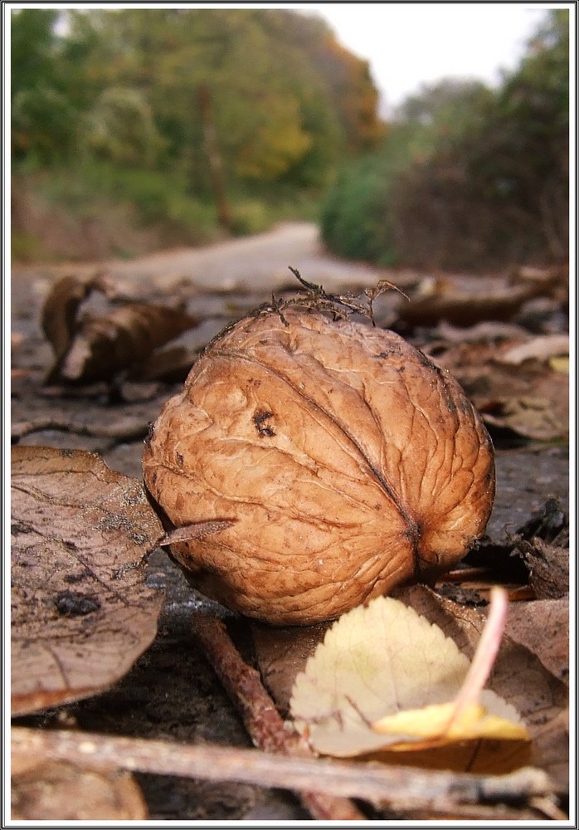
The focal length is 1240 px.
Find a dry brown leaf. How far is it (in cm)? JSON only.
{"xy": [76, 576], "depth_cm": 13.2}
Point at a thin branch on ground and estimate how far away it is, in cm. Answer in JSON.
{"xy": [298, 772], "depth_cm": 10.8}
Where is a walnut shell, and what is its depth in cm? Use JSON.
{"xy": [318, 466], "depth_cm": 13.7}
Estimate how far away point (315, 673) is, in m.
0.123
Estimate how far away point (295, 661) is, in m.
0.135
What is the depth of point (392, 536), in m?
0.136
